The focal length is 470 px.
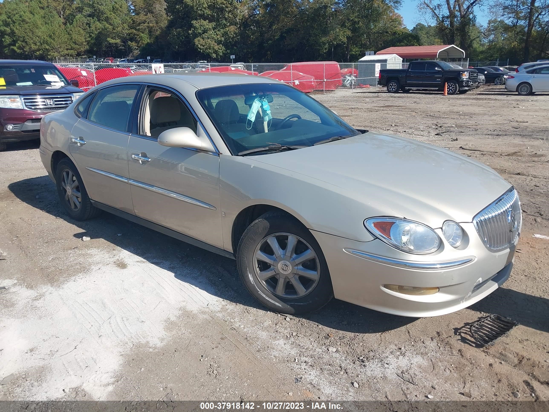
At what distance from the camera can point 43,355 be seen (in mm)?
3117

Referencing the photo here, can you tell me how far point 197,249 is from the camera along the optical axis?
15.8 ft

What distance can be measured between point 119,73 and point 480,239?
2053 centimetres

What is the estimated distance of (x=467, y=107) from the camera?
1823 cm

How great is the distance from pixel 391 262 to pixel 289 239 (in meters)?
0.77

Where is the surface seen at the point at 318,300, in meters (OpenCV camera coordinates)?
(0.31, 0.67, 3.31)

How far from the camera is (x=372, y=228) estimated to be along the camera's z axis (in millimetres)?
2916

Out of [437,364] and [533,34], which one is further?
[533,34]

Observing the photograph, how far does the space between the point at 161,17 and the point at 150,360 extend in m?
81.2

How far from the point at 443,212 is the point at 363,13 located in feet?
183

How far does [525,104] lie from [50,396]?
20819 millimetres

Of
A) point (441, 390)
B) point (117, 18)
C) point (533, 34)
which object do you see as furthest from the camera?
point (117, 18)

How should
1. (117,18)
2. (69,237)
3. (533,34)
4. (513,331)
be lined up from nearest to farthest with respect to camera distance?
(513,331)
(69,237)
(533,34)
(117,18)

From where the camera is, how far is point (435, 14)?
5894 cm

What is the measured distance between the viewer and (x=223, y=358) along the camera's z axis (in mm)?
3051

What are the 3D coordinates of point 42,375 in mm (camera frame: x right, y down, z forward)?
(-1457, 1064, 2920)

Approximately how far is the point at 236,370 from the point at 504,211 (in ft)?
7.05

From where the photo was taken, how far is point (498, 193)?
3.36m

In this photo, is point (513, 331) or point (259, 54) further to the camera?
point (259, 54)

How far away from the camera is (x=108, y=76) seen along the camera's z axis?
2070cm

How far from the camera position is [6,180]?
7.60 m

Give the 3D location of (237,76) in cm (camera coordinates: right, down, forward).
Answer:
(-38, -131, 470)

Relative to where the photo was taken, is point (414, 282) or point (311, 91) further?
point (311, 91)
